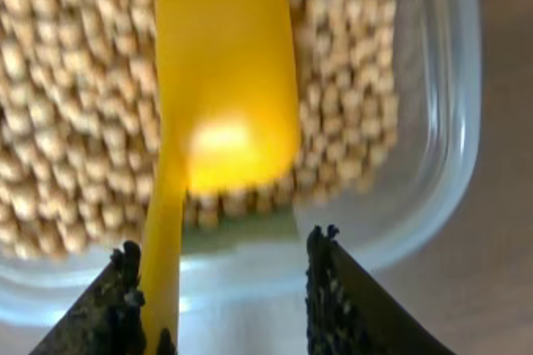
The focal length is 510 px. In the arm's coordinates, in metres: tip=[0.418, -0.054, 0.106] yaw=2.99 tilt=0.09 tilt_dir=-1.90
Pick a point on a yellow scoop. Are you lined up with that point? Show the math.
Yellow scoop: pixel (225, 43)
Where the gripper would land: (209, 198)
Gap right in the picture ≈ 0.003 m
Gap up in the picture ≈ 0.038 m
Picture right, in the arm's axes = (cos(yaw), sin(yaw)) = (cos(2.99), sin(2.99)) = (-0.989, 0.151)
Picture up, in the arm's axes = (-sin(yaw), cos(yaw)) = (-0.151, -0.989)
Move = gap right × picture right + gap up × picture up = 0.003 × (-0.989, 0.151) + 0.038 × (-0.151, -0.989) = (-0.009, -0.037) m
New position = tip + move = (0.418, -0.054) + (-0.009, -0.037) = (0.409, -0.091) m
Length of the move = √((-0.009)² + (-0.037)²) = 0.038 m
Lined up (within 0.02 m)? 0.038 ≥ 0.02, so no
